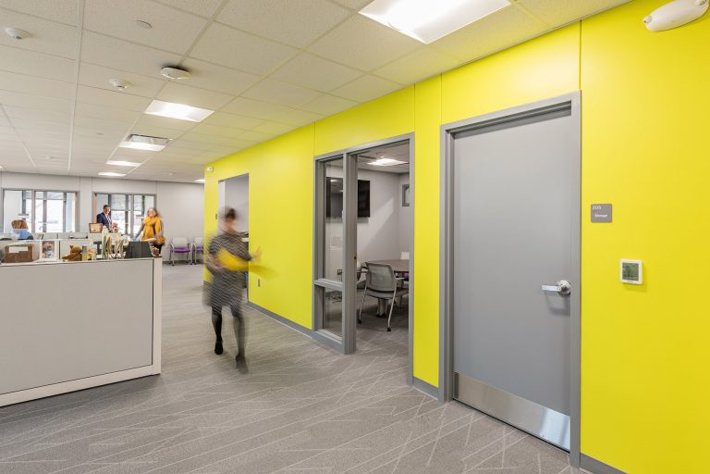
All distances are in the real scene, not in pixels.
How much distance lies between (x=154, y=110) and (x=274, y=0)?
105 inches

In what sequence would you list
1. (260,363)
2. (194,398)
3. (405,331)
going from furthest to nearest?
(405,331), (260,363), (194,398)

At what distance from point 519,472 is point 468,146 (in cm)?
213

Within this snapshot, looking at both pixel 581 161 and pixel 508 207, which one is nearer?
pixel 581 161

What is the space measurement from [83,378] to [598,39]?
435 cm

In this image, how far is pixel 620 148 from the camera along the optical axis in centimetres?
200

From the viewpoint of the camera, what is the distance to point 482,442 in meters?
2.36

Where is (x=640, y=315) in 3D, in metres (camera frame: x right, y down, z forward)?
(1.48, 0.41, 1.95)

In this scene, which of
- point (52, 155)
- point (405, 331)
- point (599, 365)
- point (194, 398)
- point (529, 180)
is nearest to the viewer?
point (599, 365)

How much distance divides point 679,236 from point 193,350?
4.16 metres

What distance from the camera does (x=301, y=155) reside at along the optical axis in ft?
15.5

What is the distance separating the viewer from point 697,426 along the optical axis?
5.81 feet

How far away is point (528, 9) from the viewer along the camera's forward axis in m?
2.06

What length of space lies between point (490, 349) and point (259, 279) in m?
4.01

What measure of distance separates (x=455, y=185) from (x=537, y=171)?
64 cm

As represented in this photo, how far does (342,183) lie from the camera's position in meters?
4.27

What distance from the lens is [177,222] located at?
39.7 ft

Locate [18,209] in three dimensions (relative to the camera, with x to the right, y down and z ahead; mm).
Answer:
(-9060, -735, 10117)

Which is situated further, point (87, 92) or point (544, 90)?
point (87, 92)

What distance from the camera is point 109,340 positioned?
3205mm

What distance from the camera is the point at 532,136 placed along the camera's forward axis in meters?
2.47

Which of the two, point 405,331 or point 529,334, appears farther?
point 405,331

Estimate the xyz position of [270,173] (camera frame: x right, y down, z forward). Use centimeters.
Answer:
(-123, -92, 544)
